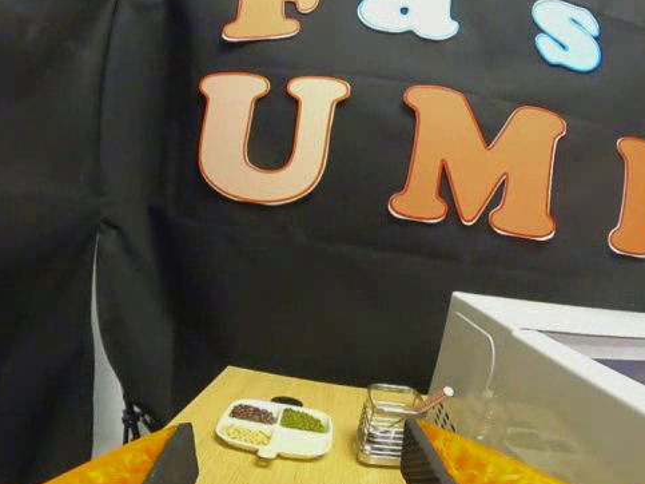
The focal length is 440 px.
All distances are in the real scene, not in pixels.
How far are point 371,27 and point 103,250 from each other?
2.934ft

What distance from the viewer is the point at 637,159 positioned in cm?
82.9

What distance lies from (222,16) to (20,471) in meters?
1.29

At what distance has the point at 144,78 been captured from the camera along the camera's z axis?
95.4cm

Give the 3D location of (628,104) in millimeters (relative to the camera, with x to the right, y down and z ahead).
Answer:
(785, -391, 832)

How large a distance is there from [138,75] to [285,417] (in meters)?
0.96

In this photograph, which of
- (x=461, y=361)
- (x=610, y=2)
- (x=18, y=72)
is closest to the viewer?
(x=461, y=361)

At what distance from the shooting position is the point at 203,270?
94.0 cm

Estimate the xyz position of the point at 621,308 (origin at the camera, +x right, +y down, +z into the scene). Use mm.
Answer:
(727, 177, 841)

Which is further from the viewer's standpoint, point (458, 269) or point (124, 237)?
point (124, 237)

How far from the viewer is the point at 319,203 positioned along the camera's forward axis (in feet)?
2.91

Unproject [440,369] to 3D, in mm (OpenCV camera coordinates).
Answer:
(179, 217, 602)

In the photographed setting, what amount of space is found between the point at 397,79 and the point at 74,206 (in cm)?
78.8

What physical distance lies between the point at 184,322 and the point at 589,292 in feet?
3.21

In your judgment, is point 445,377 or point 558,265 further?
point 558,265

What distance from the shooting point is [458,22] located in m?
0.87

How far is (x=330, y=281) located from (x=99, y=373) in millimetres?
674

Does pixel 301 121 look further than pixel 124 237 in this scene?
No

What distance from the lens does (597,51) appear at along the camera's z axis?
33.00 inches

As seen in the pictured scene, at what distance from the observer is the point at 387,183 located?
0.87 m

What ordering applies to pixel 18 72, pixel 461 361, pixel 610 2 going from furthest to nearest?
1. pixel 610 2
2. pixel 18 72
3. pixel 461 361

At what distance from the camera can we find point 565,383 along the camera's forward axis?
0.27 meters

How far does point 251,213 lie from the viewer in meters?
0.91
